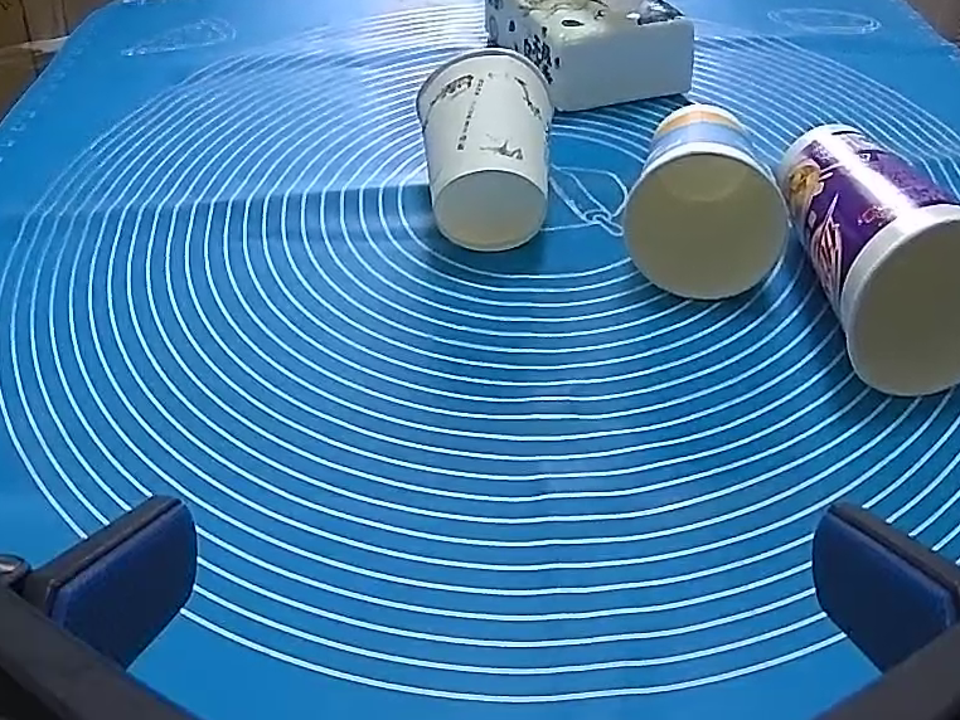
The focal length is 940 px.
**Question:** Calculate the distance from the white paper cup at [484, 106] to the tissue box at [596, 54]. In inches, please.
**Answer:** roughly 5.1 in

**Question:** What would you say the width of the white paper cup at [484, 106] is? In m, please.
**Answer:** roughly 0.055 m

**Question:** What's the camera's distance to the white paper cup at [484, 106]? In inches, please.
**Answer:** roughly 16.8 in

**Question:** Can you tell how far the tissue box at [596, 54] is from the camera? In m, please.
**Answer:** roughly 0.529 m

